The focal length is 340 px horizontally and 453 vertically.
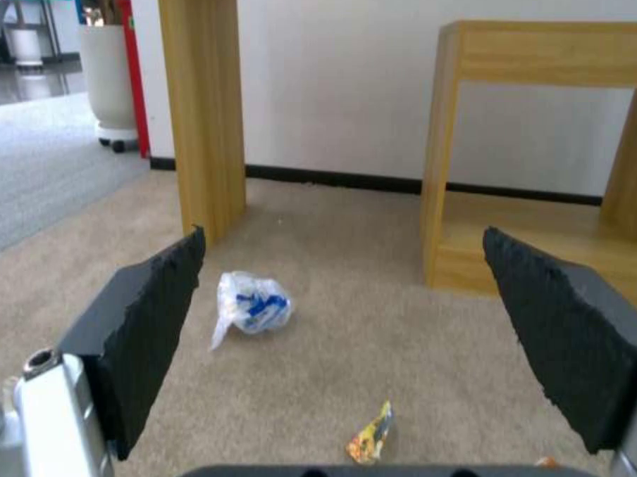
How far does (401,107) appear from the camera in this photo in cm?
133.0

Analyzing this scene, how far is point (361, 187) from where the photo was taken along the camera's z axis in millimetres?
1434

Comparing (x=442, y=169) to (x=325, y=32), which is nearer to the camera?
(x=442, y=169)

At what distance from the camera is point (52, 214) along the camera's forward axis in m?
1.198

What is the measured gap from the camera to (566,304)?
0.278 ft

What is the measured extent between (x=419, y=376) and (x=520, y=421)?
17.2 cm

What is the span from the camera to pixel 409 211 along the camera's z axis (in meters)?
1.253

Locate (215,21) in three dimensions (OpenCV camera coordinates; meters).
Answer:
(-0.293, -0.467, 0.968)

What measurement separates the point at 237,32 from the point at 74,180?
37.23 inches

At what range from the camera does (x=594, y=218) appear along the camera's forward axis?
3.281 feet

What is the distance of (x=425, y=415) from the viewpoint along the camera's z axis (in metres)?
0.578

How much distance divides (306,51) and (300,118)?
0.197 meters

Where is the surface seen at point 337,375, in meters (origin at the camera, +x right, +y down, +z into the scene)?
(0.036, 0.197, 0.647)

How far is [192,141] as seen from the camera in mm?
895

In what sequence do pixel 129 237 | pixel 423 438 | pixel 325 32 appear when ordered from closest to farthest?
pixel 423 438 < pixel 129 237 < pixel 325 32

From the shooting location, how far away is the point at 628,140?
0.972 m

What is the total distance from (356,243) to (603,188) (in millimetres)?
977

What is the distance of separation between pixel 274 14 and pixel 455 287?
103.6 cm

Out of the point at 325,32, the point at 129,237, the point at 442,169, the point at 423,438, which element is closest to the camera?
the point at 423,438

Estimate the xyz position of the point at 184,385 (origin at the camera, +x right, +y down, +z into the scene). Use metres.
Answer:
(-0.246, 0.204, 0.620)

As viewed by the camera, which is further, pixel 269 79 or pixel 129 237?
pixel 269 79

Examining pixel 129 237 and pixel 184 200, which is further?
pixel 129 237

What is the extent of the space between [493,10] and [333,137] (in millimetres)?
664
